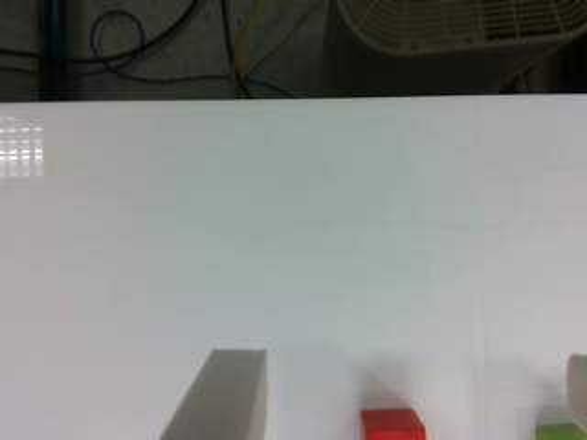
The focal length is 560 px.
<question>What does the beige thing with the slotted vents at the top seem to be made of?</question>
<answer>It seems to be made of plastic.</answer>
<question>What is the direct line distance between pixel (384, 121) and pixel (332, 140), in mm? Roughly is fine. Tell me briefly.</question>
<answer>About 28 mm apart.</answer>
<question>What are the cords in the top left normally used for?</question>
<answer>Carrying power or data</answer>
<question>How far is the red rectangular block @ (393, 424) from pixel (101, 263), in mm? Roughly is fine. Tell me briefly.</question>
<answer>approx 167 mm</answer>
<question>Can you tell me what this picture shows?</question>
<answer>A mostly empty white tabletop with a red block and a green block near the bottom edge, gripper fingers poking in from below and the right, and cables and a vented beige object beyond the table.</answer>
